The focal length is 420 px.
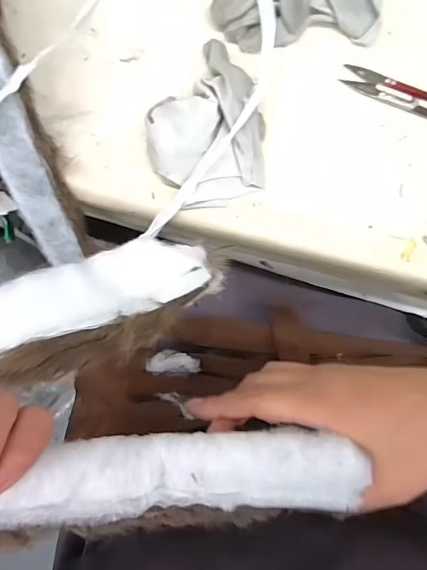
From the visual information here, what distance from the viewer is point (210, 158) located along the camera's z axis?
308 mm

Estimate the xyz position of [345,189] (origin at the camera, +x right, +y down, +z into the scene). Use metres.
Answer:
(0.105, -0.075, 0.331)

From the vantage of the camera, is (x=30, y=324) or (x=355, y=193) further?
(x=355, y=193)

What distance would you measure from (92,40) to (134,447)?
29.9cm

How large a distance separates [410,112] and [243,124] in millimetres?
142

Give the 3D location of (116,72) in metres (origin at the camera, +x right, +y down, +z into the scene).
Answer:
(-0.076, -0.166, 0.328)

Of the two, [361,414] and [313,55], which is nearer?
[361,414]

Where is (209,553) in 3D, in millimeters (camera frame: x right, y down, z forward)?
(-2, 146, 227)

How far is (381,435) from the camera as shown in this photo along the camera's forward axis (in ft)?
0.687

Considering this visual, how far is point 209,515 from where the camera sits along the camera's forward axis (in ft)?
0.667

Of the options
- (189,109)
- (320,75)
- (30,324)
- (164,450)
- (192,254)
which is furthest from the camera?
(320,75)

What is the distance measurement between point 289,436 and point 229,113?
0.223 metres

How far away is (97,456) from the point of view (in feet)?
0.646

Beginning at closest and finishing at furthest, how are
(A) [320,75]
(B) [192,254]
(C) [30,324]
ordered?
(C) [30,324]
(B) [192,254]
(A) [320,75]

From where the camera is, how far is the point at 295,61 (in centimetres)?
33.8

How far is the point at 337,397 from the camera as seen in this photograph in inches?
8.93

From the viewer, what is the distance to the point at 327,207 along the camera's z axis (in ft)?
1.071

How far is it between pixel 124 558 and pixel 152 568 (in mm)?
20

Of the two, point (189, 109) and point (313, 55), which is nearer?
point (189, 109)

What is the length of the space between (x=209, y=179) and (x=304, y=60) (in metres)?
0.132

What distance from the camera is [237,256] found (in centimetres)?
42.1

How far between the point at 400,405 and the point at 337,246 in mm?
143

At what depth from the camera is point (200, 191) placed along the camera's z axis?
0.308m
